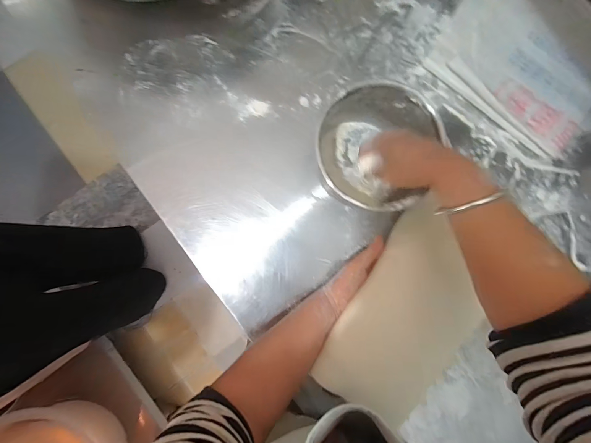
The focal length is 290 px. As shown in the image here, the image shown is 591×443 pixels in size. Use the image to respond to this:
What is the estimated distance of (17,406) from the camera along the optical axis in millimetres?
884

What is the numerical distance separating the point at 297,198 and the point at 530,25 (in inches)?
17.54

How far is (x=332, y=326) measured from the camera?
39.3 cm

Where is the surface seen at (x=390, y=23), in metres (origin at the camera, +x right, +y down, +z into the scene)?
(0.152, -0.317, 0.460)

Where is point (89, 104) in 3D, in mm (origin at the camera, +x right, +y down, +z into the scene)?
(-300, -170, 417)

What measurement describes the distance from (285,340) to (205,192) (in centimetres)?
24.2

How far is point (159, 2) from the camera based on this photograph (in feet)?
1.408

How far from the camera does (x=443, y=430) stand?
1.466ft

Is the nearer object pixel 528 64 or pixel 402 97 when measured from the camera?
pixel 402 97

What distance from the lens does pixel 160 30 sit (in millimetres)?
434

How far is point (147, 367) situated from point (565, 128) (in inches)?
54.80

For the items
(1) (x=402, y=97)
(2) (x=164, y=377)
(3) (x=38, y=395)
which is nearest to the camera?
(1) (x=402, y=97)

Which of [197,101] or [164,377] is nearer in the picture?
[197,101]

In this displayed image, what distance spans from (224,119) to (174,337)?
1.073 meters

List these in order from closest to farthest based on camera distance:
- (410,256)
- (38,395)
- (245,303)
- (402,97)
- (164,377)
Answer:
(402,97) < (410,256) < (245,303) < (38,395) < (164,377)

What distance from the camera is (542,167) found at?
0.467 meters

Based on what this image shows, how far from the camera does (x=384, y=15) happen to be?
1.506 feet

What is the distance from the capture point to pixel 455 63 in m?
0.428

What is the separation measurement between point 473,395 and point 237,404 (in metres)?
0.377

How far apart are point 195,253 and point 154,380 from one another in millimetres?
996

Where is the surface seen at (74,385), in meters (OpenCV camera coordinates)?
(-0.726, 0.538, 0.940)

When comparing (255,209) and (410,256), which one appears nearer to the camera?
(410,256)

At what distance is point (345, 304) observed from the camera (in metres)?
0.397
